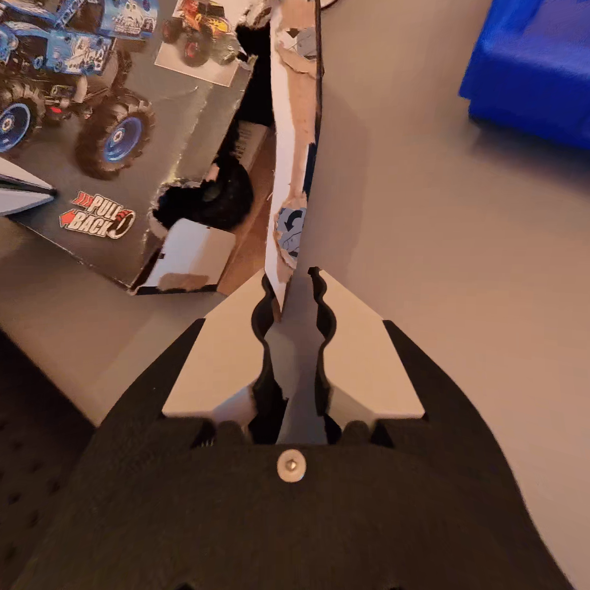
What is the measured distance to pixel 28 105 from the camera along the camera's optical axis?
150 millimetres

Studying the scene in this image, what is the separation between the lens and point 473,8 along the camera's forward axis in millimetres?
185

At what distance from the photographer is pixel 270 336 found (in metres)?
0.170

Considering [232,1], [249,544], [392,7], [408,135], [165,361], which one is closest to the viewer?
[249,544]

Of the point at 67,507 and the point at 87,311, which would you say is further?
the point at 87,311

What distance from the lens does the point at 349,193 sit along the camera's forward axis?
17.8 centimetres

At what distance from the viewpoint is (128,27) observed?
0.446 feet

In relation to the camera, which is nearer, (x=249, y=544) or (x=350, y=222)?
(x=249, y=544)

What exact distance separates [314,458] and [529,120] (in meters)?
0.213

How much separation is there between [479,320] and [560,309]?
4.1 cm

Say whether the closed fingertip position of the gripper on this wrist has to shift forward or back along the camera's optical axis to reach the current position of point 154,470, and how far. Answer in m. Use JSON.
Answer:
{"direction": "back", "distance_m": 0.104}

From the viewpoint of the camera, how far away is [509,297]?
0.145 m

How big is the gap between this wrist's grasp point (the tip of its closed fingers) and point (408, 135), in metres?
0.130

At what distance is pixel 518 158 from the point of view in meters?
0.158

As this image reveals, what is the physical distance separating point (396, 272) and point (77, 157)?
20.2 cm

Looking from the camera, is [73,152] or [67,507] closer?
[67,507]

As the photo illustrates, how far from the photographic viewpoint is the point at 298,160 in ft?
0.369

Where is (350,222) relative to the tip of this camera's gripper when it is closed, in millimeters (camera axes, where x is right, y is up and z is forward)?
(38, 36, 21)

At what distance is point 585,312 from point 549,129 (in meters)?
0.106

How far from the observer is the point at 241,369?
0.243 ft

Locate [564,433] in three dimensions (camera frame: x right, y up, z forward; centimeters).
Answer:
(13.9, -7.1, 12.8)

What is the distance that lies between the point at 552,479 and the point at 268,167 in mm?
253

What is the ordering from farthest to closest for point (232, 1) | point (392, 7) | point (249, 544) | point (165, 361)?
point (392, 7), point (232, 1), point (165, 361), point (249, 544)

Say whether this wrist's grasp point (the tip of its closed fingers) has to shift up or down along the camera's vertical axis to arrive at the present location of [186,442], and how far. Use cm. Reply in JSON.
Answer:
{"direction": "down", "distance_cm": 4.9}

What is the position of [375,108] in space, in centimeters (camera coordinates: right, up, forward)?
(6.0, 14.1, 18.7)

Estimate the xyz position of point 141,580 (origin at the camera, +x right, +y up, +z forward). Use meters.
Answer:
(-0.023, -0.042, 0.037)

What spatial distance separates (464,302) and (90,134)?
0.782 ft
